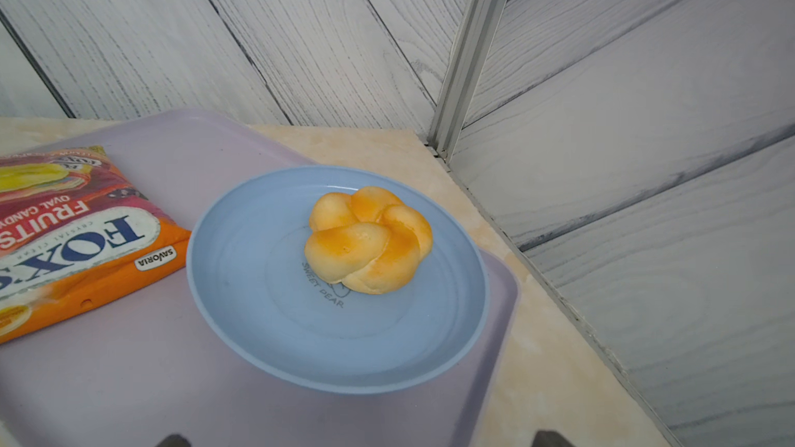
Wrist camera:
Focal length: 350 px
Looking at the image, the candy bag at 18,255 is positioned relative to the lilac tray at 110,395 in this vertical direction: up.
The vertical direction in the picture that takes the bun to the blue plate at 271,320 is down.
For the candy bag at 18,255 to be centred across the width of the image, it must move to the right.
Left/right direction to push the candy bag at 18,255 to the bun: right.
